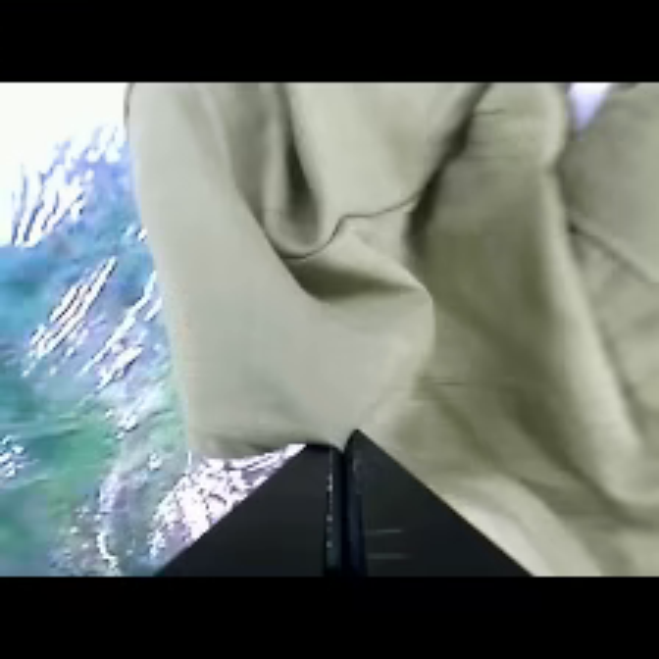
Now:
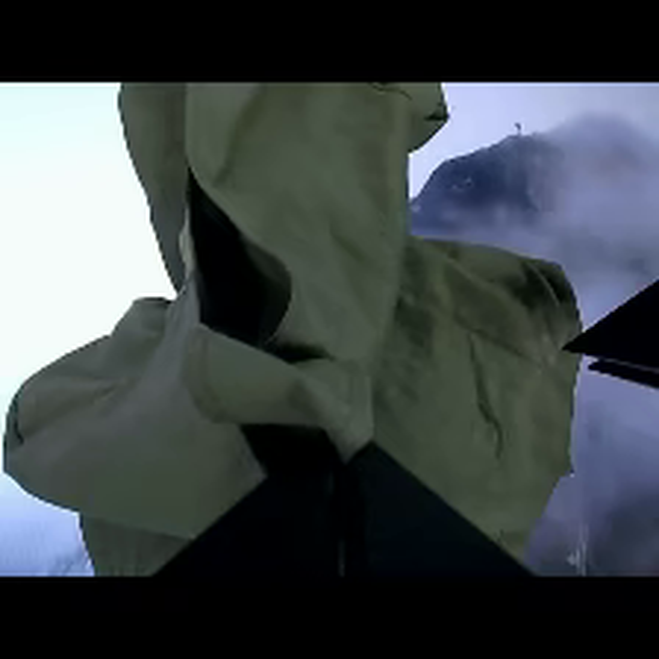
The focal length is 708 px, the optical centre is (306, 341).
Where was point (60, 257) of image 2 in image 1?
out of view
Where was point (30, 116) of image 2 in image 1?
out of view
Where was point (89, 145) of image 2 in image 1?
out of view
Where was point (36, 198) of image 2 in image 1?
out of view
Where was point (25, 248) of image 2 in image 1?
out of view
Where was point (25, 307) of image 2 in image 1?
out of view
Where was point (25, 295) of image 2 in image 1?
out of view
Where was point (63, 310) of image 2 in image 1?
out of view
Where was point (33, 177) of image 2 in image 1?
out of view
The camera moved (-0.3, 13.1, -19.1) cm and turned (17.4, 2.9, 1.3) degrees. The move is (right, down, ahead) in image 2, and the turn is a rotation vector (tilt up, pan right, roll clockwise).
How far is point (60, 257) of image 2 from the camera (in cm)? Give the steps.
Same point in image 1: out of view, so can't triangulate
Depth ≈ 43.8 cm
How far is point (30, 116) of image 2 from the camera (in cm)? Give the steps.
Same point in image 1: out of view, so can't triangulate
Depth ≈ 44.6 cm
